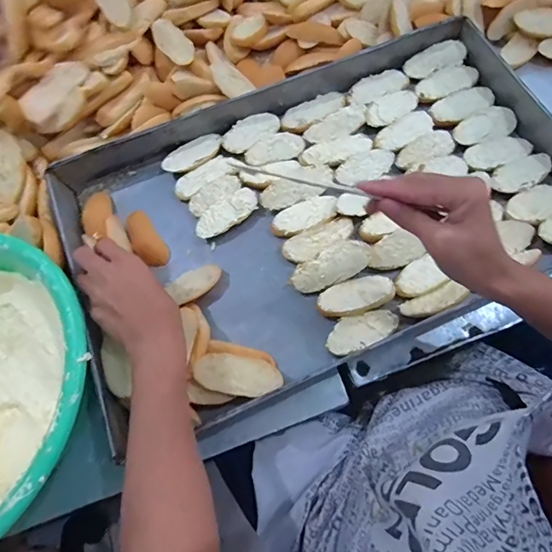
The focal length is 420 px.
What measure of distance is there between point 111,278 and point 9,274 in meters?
0.140

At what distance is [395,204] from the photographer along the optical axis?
0.324 metres

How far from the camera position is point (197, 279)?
51.7 cm

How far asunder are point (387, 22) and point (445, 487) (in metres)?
0.593

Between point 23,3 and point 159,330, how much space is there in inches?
20.19

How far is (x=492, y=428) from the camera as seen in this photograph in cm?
29.3

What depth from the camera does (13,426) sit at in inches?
18.40

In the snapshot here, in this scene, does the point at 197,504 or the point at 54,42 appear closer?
the point at 197,504

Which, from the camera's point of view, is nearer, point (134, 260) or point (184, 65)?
point (134, 260)

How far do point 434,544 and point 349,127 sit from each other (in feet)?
1.552

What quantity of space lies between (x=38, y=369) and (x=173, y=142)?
1.021ft

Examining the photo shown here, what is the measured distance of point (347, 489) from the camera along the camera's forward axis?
1.480ft

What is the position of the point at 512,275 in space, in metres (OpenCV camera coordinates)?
(0.184, -0.001, 0.316)

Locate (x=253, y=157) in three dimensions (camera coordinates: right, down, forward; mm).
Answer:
(-30, -161, 560)

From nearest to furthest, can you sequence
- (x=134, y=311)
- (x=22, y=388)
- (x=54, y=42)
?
1. (x=134, y=311)
2. (x=22, y=388)
3. (x=54, y=42)

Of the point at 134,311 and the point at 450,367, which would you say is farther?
the point at 450,367

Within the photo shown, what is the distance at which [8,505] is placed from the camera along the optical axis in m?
0.370

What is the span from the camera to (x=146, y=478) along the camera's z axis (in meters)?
0.346

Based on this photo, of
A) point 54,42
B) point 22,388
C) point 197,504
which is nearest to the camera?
point 197,504

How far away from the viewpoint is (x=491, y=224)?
1.012ft

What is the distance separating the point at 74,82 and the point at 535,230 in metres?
0.618

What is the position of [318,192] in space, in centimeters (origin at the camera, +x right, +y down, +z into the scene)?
(5.6, -10.9, 53.5)

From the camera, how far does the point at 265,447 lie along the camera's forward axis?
0.496 metres
